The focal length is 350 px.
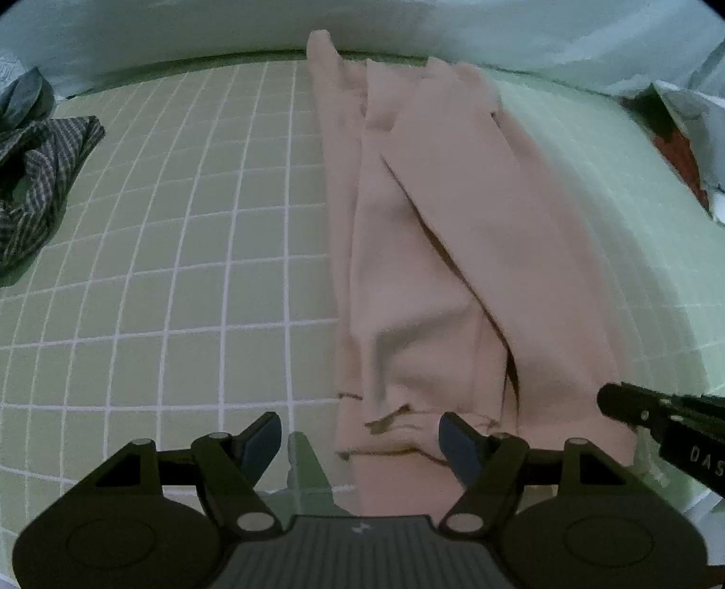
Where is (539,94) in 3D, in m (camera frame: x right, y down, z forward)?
(0.263, -0.310, 0.417)

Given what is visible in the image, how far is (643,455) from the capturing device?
0.534ft

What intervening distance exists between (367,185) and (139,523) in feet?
0.71

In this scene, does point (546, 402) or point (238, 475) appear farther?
point (546, 402)

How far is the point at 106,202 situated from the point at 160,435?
0.21 metres

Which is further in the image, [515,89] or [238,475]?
[515,89]

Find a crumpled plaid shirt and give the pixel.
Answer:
(24, 180)

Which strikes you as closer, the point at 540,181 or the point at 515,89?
the point at 540,181

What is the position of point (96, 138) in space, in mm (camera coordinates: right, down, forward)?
(-294, -184, 277)

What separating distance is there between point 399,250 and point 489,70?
42.5cm

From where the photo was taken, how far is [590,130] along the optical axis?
388mm

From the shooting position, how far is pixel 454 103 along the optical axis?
276mm

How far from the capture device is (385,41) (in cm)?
37.6

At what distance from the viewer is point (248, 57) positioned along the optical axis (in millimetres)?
385

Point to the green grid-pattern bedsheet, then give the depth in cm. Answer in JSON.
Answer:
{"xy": [180, 257], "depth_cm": 21.0}

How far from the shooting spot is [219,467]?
73 millimetres

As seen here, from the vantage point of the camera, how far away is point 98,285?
194 millimetres

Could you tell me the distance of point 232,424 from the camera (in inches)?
6.31

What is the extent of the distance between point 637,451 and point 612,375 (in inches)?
2.69
